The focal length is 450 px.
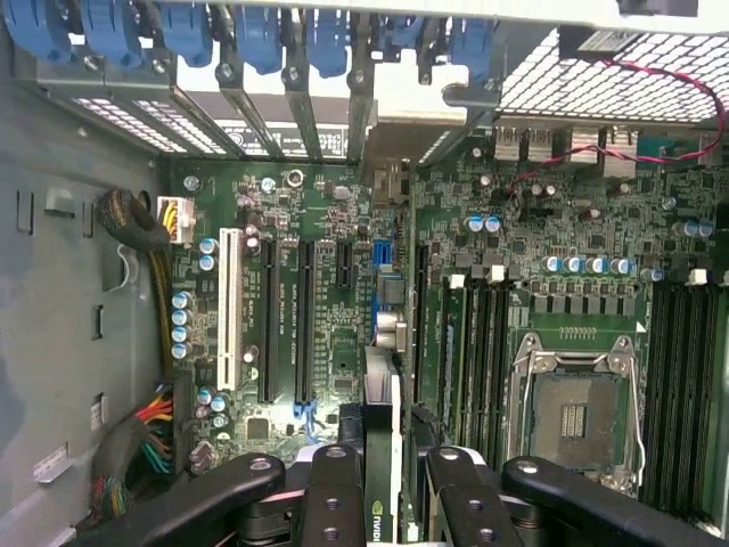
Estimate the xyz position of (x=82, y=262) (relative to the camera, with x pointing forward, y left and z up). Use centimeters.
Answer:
(17.7, 11.2, 0.6)

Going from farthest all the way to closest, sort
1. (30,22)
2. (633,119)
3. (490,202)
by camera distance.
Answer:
(490,202)
(633,119)
(30,22)

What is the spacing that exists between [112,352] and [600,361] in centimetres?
25.8

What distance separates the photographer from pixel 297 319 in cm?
25.0

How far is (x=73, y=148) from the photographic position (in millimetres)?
167

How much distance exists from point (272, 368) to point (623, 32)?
212mm

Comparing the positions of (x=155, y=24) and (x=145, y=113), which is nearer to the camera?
(x=155, y=24)

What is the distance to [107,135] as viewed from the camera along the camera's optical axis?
189 millimetres

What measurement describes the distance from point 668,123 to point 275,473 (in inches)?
9.42

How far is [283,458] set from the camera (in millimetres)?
254

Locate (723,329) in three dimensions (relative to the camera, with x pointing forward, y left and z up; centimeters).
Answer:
(26.3, -21.4, -3.0)

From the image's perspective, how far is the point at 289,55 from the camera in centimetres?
13.5

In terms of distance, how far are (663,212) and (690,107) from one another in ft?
0.257

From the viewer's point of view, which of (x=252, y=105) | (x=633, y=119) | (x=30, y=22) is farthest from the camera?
(x=633, y=119)

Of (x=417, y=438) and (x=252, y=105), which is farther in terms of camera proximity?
(x=252, y=105)

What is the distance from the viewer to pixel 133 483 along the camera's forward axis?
19.6 cm

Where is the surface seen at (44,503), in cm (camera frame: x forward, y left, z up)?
(15.7, 11.3, -7.9)

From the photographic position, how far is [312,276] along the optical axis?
0.248m

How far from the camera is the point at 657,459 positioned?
10.36 inches

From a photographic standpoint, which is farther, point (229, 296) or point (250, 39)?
point (229, 296)

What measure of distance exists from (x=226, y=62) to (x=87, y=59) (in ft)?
0.134

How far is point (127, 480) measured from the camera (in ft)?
0.618

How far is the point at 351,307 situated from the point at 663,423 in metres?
0.197
